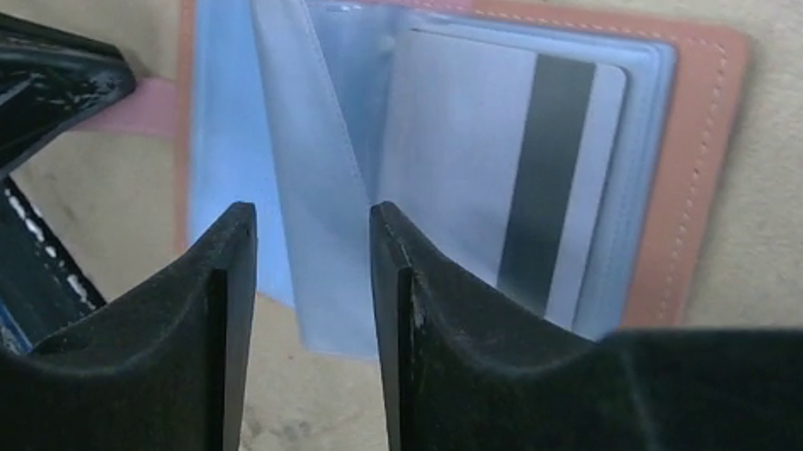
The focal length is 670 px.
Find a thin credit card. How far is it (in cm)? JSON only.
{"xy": [501, 133], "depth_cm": 15.7}
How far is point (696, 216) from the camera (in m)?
0.143
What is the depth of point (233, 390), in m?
0.103
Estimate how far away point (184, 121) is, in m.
0.233
